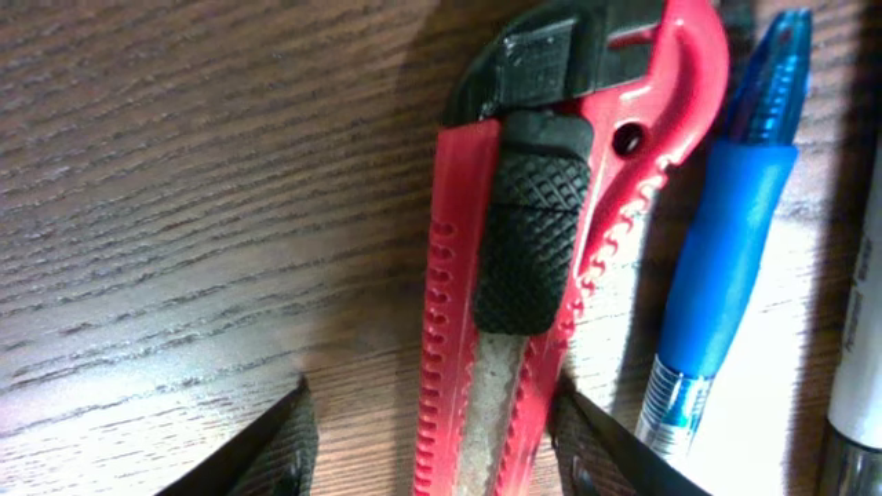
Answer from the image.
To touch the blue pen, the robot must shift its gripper 45 millimetres right, 44 millimetres up and 8 millimetres back.
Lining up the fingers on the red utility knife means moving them 10 millimetres right and 49 millimetres up.
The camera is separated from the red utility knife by 64 millimetres.
